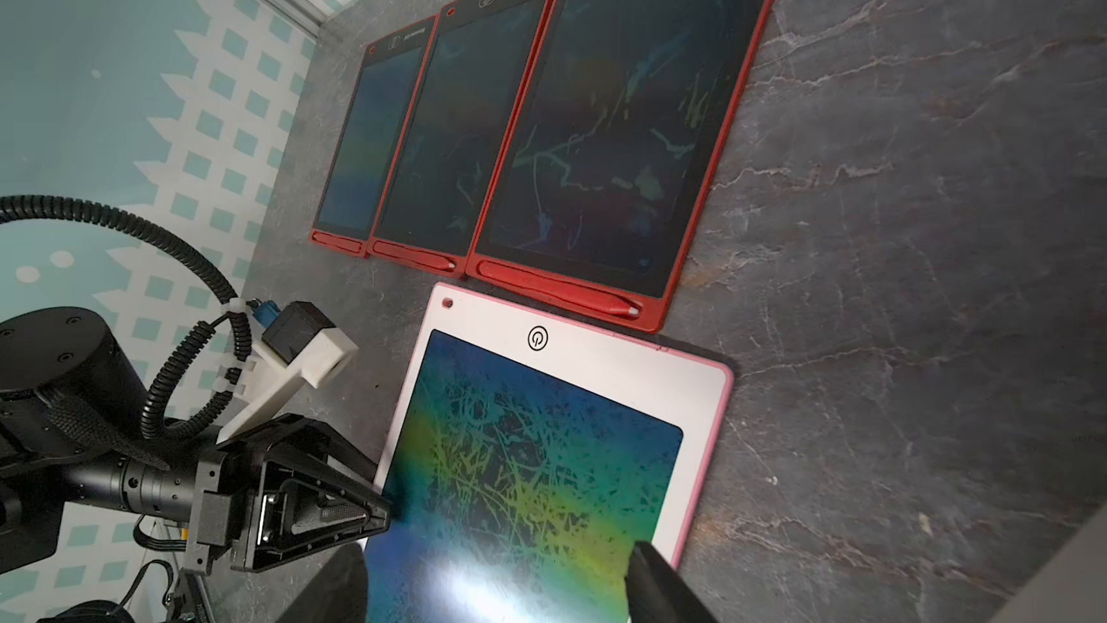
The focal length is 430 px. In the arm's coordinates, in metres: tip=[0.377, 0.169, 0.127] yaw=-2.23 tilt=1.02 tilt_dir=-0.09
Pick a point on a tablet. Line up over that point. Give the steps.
Tablet: at (621, 127)
Going straight down, the gripper lands at: (684, 542)
Error right in the image ~ -0.006 m
Error up in the image ~ 0.195 m
Image right, in the arm's axes = (cos(yaw), sin(yaw)) = (cos(-2.23), sin(-2.23)) = (-0.612, -0.790)
Image up, in the arm's axes = (-sin(yaw), cos(yaw)) = (0.790, -0.612)
Move = error right * image right + error up * image up = -0.006 * (-0.612, -0.790) + 0.195 * (0.790, -0.612) = (0.158, -0.115) m
Target = tip + move = (0.377, 0.169) + (0.158, -0.115) = (0.535, 0.054) m
Distance to move = sqrt(0.158**2 + (-0.115)**2) = 0.195 m
Lined up to begin with (within 0.02 m)? 0.195 >= 0.02, so no
